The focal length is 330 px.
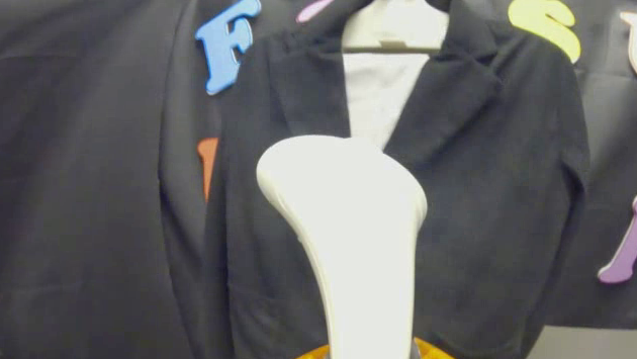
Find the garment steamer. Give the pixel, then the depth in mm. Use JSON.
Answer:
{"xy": [352, 271], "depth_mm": 128}

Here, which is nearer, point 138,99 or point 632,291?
point 632,291

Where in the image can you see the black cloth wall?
(43, 200)

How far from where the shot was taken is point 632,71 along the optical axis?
0.51 metres

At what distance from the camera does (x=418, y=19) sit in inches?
13.21

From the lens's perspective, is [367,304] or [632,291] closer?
[367,304]

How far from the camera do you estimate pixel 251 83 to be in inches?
15.40

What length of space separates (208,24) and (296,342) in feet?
3.78

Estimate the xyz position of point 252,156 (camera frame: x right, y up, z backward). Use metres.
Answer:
(-0.075, 0.031, -0.369)

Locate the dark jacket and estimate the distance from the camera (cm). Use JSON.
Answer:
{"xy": [498, 180], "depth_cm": 27.8}

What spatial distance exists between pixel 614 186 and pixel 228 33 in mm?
1228

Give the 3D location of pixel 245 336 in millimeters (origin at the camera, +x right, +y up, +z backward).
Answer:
(-102, -222, -372)

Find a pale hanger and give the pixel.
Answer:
(395,20)

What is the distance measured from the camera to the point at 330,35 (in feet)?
1.14

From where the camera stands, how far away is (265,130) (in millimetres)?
365

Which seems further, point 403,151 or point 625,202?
point 625,202

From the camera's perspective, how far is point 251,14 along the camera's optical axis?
0.95 m

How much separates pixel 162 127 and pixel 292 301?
951 mm

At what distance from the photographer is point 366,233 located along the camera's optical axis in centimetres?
13.6

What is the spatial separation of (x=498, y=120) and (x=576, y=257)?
0.62m

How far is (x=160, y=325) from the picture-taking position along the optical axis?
1021mm
